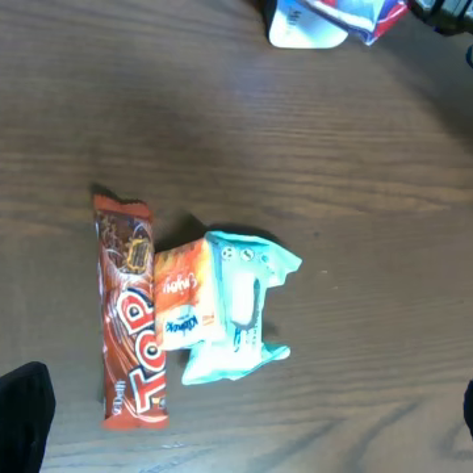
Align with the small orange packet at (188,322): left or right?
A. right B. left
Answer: B
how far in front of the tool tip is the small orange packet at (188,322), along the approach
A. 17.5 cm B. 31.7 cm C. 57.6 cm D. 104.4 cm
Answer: A
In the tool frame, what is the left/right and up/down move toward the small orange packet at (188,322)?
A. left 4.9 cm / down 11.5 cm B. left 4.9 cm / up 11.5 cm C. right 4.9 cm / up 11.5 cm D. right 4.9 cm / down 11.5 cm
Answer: A
